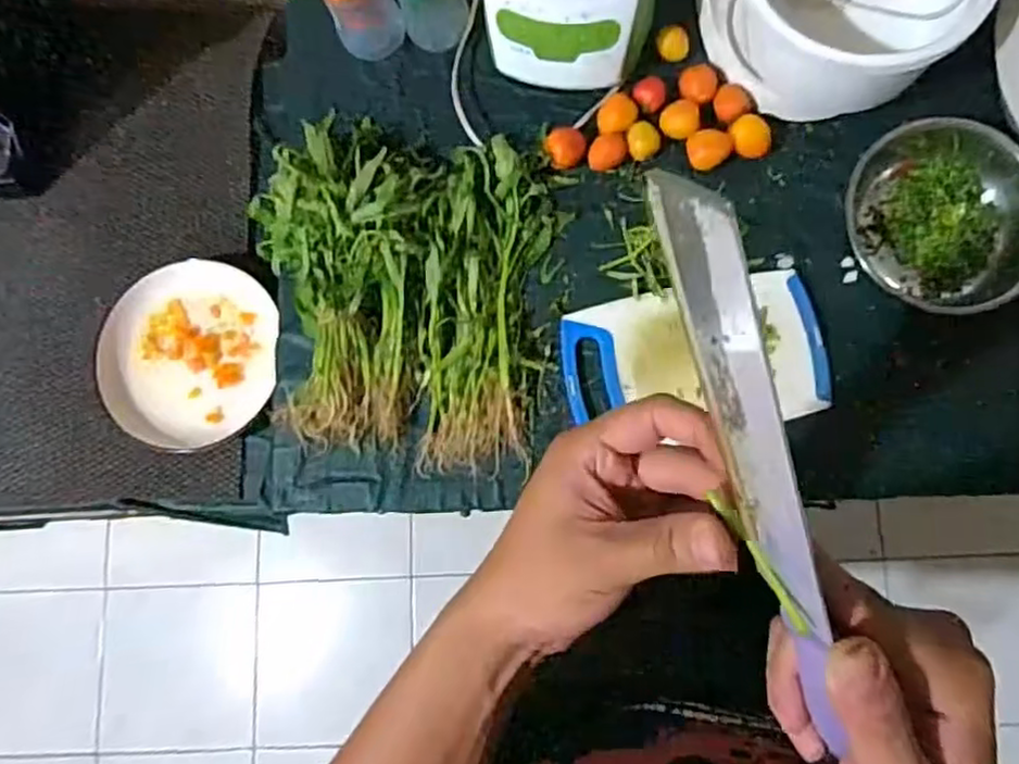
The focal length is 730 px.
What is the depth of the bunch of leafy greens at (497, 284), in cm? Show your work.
Opposite edges: (499, 136), (478, 471)
True size ≈ 31.7 cm
Size in the image = √((499 − 478)² + (471 − 136)²) = 336 px
Depth = focal length × true size / size in the image = 730 × 31.7 / 336 = 68.9 cm
